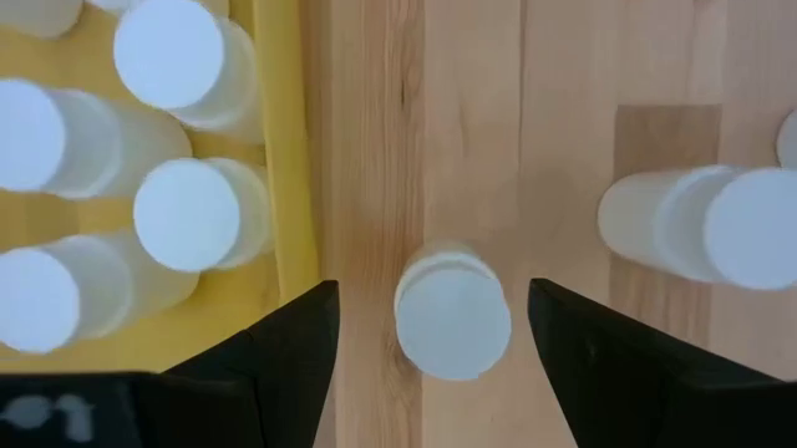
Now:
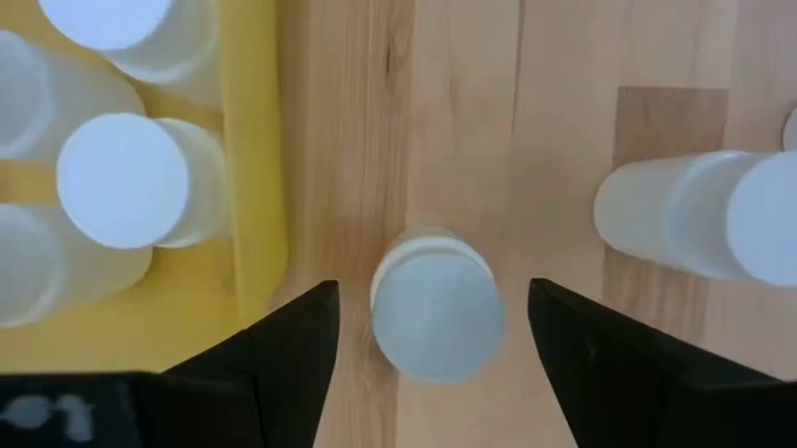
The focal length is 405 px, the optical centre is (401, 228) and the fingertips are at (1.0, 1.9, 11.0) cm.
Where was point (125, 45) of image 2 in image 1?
[186, 104]
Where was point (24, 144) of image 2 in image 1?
[99, 186]
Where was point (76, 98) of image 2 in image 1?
[142, 145]
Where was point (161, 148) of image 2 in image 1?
[217, 190]
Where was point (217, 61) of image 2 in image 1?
[258, 109]
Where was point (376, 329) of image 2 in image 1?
[399, 335]
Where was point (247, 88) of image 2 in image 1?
[282, 131]
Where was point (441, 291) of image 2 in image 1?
[456, 302]
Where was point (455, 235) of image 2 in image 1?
[469, 250]
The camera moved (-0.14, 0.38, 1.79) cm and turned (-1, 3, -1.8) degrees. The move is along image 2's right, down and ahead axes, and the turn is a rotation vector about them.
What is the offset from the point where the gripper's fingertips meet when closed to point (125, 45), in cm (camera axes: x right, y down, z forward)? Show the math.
In image 1: (186, 104)
Lens distortion: small
Corrected for the turn = (186, 104) rotated by (1, -3, 1.8) degrees = (161, 85)
Shift in y = 85 - 45 = 40 px
Pixels from centre = 85 - 228 = -143 px
Depth = (focal length * move down - pixels from centre * move ahead) / shift = (405 * 0.38 - (-143) * 1.79) / 40 = (153.9 - (-255.97)) / 40 = 409.87 / 40 = 10.2 cm
Right of the camera: about -7.1 cm
Down from the camera: about -4.7 cm
Offset = (right, down, depth) - fingertips = (-7.1, -4.7, 10.2) - (1.0, 1.9, 11.0) = (-8.1, -6.6, -0.8) cm
Between the fingers? no
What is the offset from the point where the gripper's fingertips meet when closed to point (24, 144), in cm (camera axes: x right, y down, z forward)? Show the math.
In image 1: (99, 186)
Lens distortion: small
Corrected for the turn = (99, 186) rotated by (1, -3, 1.8) degrees = (66, 167)
Shift in x = 66 - 24 = 42 px
Pixels from centre = 66 - 401 = -335 px
Depth = (focal length * move right - pixels from centre * move ahead) / shift = (405 * (-0.14) - (-335) * 1.79) / 42 = (-56.7 - (-599.65)) / 42 = 542.95 / 42 = 12.9 cm
Right of the camera: about -12.2 cm
Down from the camera: about -2.7 cm
Offset = (right, down, depth) - fingertips = (-12.2, -2.7, 12.9) - (1.0, 1.9, 11.0) = (-13.2, -4.6, 1.9) cm
Between the fingers? no
